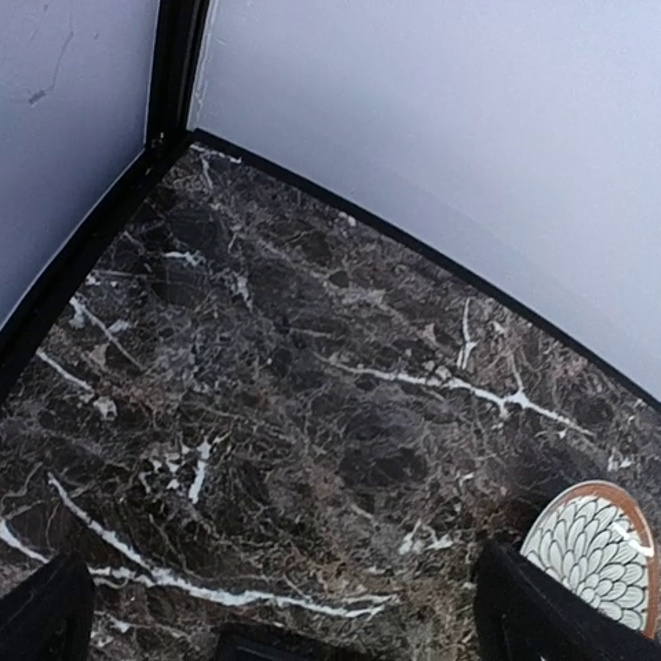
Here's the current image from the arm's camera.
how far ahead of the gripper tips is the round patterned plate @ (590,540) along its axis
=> Close to 6.2 in.
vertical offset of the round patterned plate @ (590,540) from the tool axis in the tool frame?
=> The up/down move of the end effector in its own frame that lines it up with the round patterned plate @ (590,540) is 8.1 in down.
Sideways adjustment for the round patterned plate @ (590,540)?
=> For the round patterned plate @ (590,540): 10.6 in to the right.
